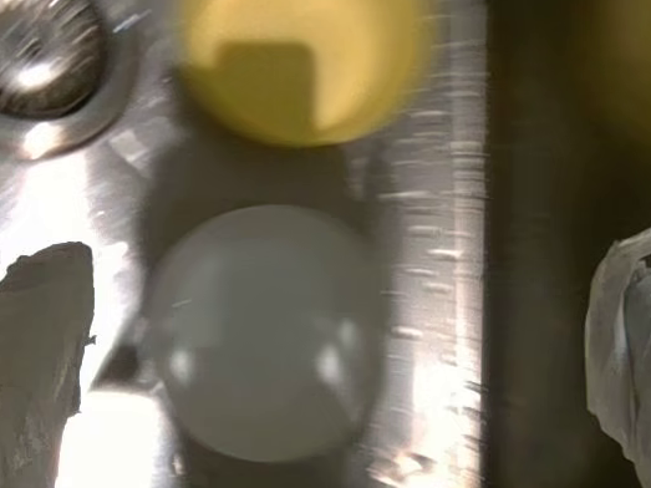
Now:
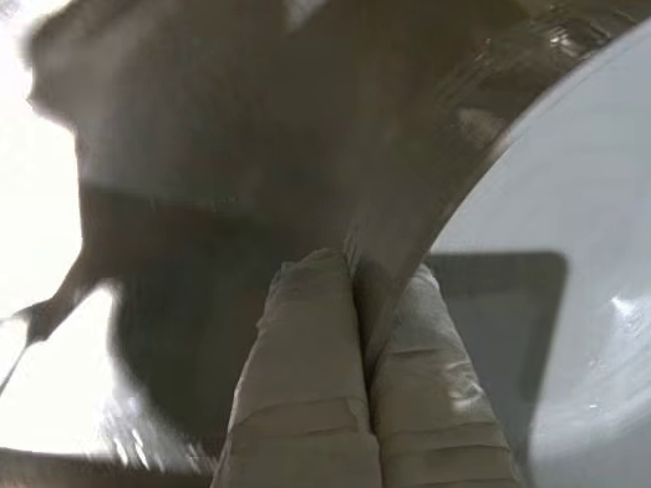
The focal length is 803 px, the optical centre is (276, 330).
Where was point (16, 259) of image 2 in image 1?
out of view
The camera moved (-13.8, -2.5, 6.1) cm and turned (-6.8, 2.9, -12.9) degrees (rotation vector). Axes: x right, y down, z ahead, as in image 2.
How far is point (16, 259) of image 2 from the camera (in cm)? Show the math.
In image 1: out of view, so can't triangulate
Depth ≈ 31.3 cm
